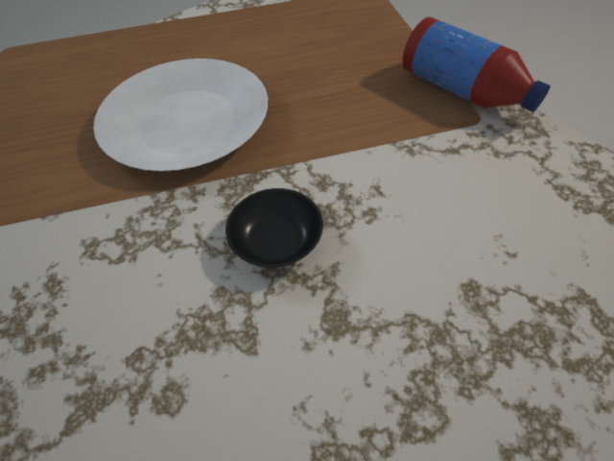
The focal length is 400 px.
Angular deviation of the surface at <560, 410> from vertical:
90 deg
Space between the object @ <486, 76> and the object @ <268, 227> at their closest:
228 mm
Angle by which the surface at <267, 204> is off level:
50 deg
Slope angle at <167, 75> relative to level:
25 deg
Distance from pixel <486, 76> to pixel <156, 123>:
372 mm
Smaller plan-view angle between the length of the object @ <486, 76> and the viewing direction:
42 deg
